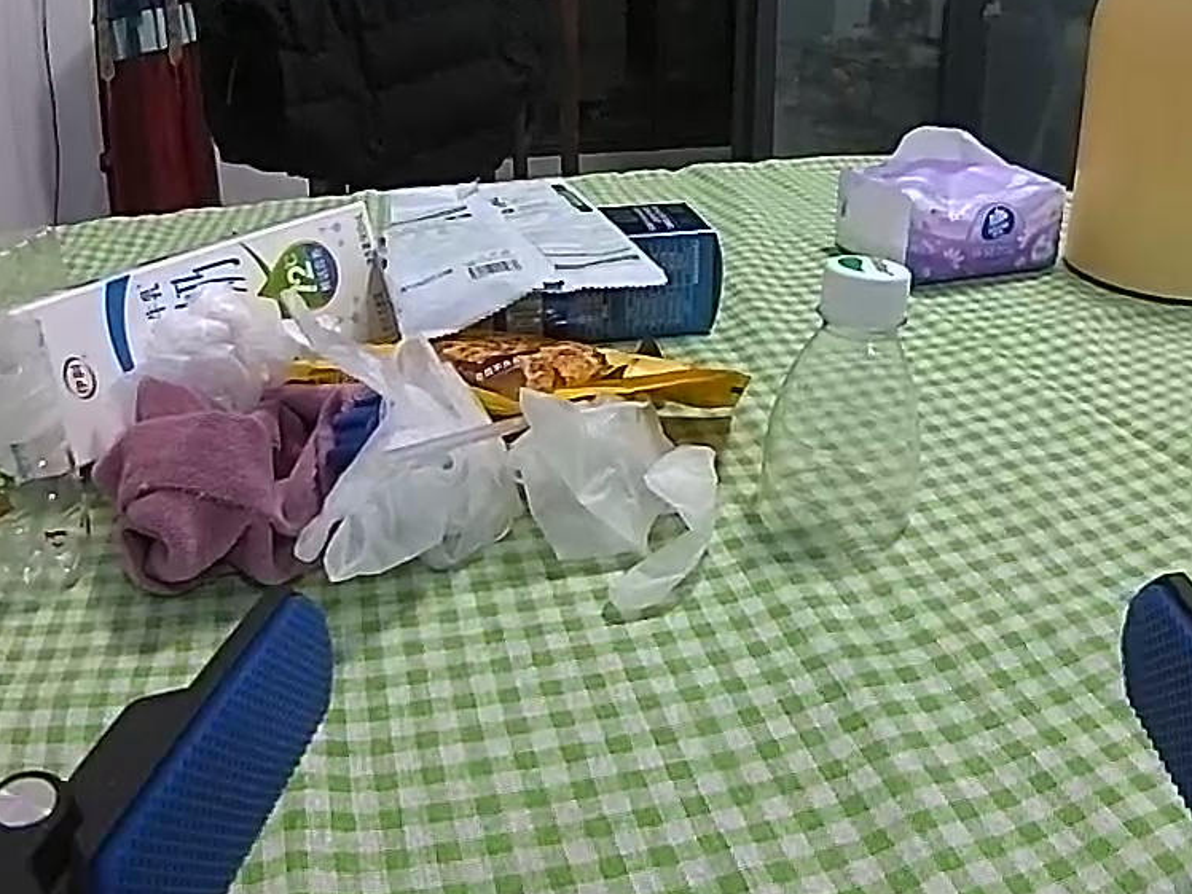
In order to be centred horizontally, the tall yellow jug would have to be shifted to the left.
In this photo, the way the tall yellow jug must go, left or right, to reach the tissue pack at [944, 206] is left.
